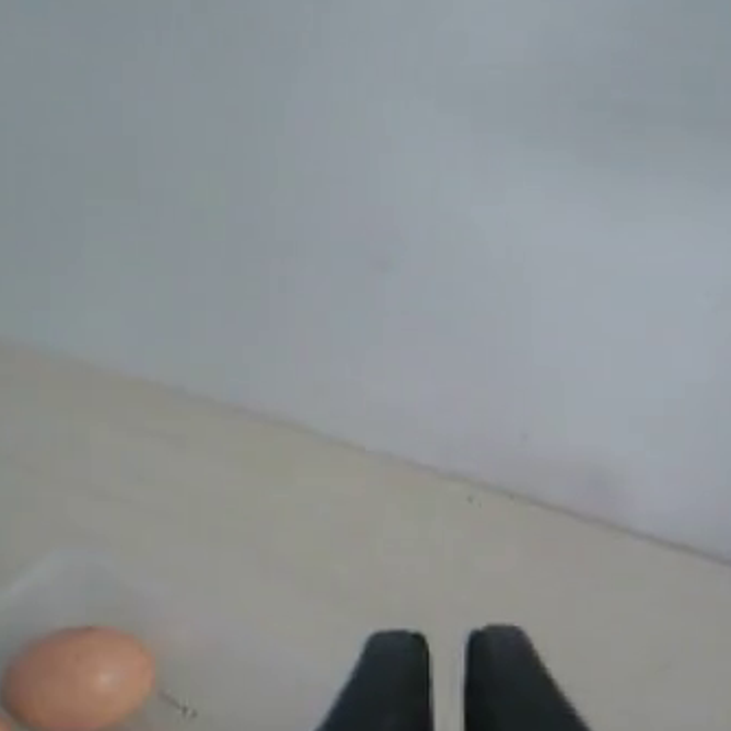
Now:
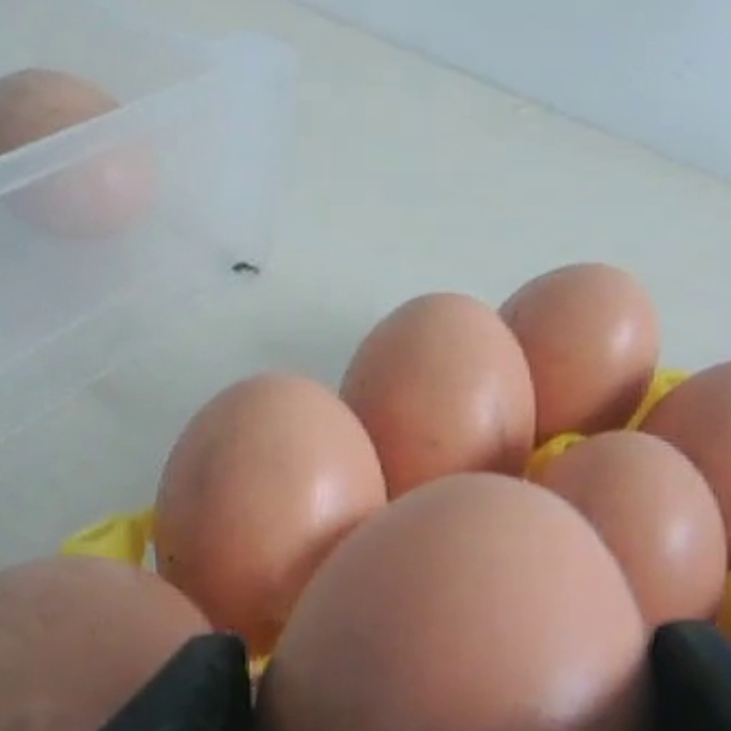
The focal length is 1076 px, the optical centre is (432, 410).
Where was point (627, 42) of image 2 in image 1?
out of view
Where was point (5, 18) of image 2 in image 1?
out of view
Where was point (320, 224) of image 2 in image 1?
out of view
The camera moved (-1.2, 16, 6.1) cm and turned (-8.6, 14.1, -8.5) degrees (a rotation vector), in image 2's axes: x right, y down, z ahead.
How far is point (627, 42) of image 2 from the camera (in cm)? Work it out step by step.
Match in image 1: out of view, so can't triangulate
Depth by eye ≈ 45.6 cm
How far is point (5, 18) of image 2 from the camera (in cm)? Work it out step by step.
Match in image 1: out of view, so can't triangulate
Depth by eye ≈ 32.0 cm
